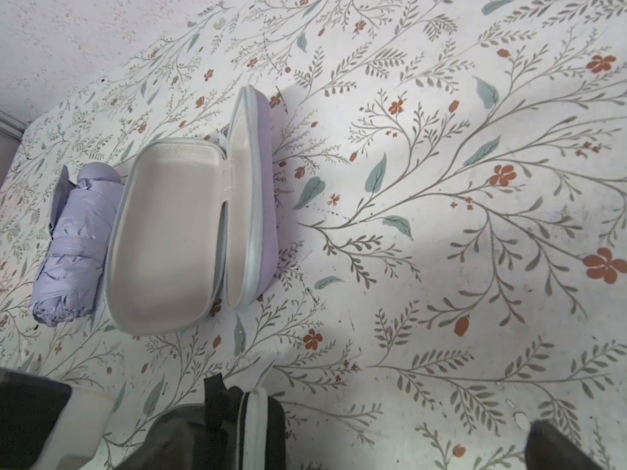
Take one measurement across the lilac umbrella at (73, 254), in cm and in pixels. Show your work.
Actual size ≈ 17.1 cm
Opposite edges: (58, 323), (95, 162)
Size in the image = √((95 - 58)² + (323 - 162)²) = 165 px
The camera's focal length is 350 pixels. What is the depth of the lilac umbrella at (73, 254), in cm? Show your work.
Distance from the camera = focal length × actual size / size in the image = 350 × 17.1 / 165 = 36.3 cm
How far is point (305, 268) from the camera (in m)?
0.27
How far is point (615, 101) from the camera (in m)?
0.21
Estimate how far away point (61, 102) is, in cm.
69.3
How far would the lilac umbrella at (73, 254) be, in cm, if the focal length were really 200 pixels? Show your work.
Distance from the camera = focal length × actual size / size in the image = 200 × 17.1 / 165 = 20.7 cm
